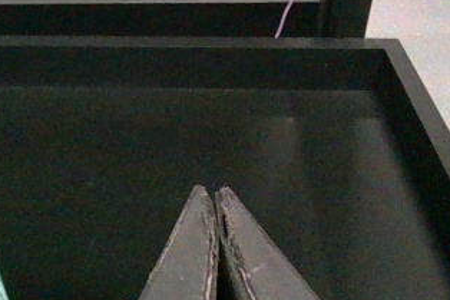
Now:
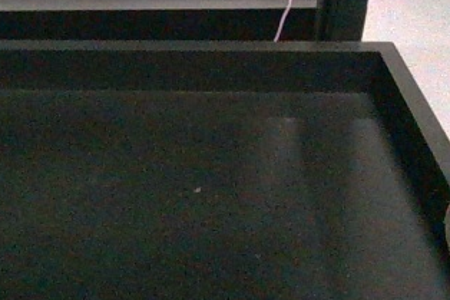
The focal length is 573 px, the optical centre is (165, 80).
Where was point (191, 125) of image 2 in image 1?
[190, 124]
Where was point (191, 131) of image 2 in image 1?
[190, 130]
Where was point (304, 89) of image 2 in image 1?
[307, 86]
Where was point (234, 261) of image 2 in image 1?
hidden
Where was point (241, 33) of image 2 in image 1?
[242, 28]
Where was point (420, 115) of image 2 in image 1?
[427, 116]
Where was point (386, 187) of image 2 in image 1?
[391, 190]
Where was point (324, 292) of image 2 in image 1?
out of view
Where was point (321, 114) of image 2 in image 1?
[324, 112]
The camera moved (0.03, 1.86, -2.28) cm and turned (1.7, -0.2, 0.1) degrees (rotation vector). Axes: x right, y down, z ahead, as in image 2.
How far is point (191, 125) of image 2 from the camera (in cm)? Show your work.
Same point in image 1: (190, 124)
Lens distortion: small
Corrected for the turn = (190, 124) rotated by (-1.7, 0.2, -0.1) degrees = (192, 141)
Parallax in y = 141 - 125 = 16 px
Pixels from centre = 141 - 80 = 61 px
Depth = (focal length × move down - pixels from centre × move ahead) / parallax = (573 × 1.86 - 61 × (-2.28)) / 16 = (1065.78 - (-139.08)) / 16 = 1204.86 / 16 = 75.3 cm
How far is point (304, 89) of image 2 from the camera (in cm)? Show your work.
Same point in image 1: (307, 86)
Lens distortion: small
Corrected for the turn = (307, 86) rotated by (-1.7, 0.2, -0.1) degrees = (309, 103)
Parallax in y = 103 - 89 = 14 px
Pixels from centre = 103 - 80 = 23 px
Depth = (focal length × move down - pixels from centre × move ahead) / parallax = (573 × 1.86 - 23 × (-2.28)) / 14 = (1065.78 - (-52.44)) / 14 = 1118.22 / 14 = 79.9 cm
